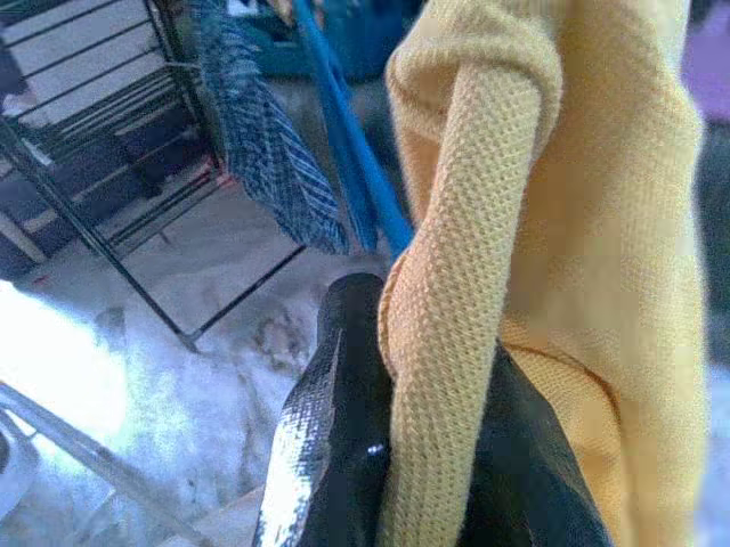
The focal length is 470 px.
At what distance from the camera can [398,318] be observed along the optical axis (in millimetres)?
62

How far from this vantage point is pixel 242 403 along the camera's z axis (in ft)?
3.428

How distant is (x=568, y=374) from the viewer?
10.0 cm

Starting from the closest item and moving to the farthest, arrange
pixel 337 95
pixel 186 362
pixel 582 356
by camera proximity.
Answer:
pixel 582 356 → pixel 337 95 → pixel 186 362

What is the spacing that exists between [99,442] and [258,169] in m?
0.791

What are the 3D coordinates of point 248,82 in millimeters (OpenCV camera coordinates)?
(-176, -276, 675)

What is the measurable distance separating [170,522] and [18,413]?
1.083 ft

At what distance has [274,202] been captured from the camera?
32.37 inches

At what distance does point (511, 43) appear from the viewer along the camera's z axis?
2.20 inches

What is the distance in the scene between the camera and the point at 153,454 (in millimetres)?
1015

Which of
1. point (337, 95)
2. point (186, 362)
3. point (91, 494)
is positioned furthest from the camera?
point (186, 362)

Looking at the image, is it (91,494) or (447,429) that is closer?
(447,429)

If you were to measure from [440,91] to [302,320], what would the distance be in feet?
3.736

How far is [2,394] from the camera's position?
2.472ft

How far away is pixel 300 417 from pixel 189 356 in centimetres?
124.4

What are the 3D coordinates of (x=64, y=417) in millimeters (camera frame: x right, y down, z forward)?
(-775, 376, 1172)

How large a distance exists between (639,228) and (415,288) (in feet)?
0.125

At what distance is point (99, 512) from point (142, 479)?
0.309ft

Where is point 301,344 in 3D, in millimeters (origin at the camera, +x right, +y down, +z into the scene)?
(-162, 179, 1121)

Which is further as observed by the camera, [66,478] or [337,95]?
[66,478]

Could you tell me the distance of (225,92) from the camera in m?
0.693

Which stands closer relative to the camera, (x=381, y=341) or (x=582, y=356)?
(x=381, y=341)

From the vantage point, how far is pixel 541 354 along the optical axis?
101 millimetres
